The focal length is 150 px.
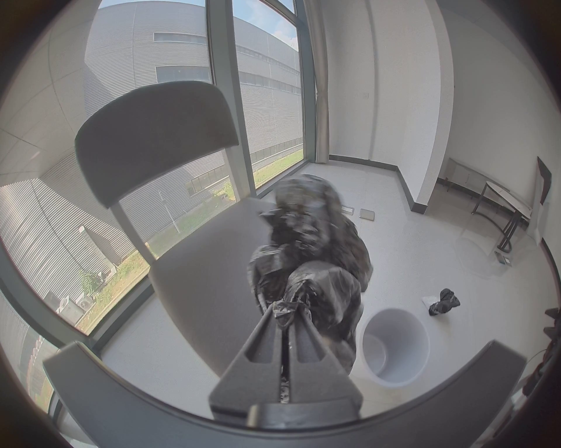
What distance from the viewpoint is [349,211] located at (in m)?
1.115

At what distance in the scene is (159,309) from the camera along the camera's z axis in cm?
49.6

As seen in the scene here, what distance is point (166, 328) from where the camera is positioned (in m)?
0.447
